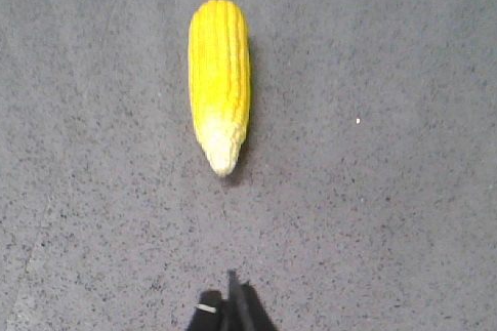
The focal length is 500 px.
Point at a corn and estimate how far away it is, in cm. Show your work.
Location: (218, 51)
Edges: (189, 87), (249, 87)
Size in the image = 249 - 189 = 60 px
True size ≈ 4.6 cm
Distance from the camera = focal length × true size / size in the image = 500 × 4.6 / 60 = 38.3 cm
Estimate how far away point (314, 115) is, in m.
0.407
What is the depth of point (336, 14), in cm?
50.0
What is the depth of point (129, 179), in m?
0.367
